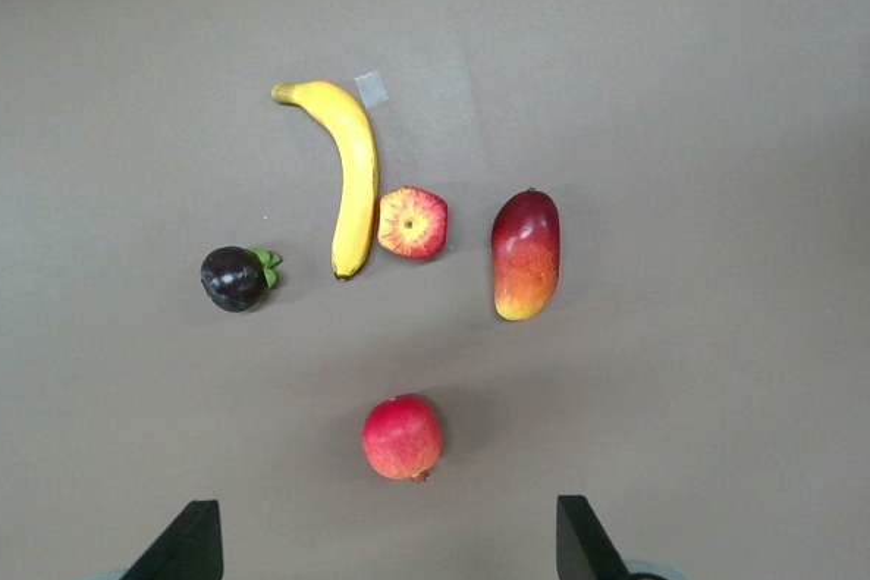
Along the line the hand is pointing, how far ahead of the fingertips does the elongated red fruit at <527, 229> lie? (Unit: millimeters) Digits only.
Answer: 354
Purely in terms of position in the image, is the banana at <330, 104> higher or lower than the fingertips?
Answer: higher
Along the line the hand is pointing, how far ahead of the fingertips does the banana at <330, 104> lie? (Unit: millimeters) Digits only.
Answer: 372
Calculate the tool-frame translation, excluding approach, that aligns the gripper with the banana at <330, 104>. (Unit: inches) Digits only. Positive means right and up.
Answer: -3, +8
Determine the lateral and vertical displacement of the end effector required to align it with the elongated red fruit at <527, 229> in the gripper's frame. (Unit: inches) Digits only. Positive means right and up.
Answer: +4, +4
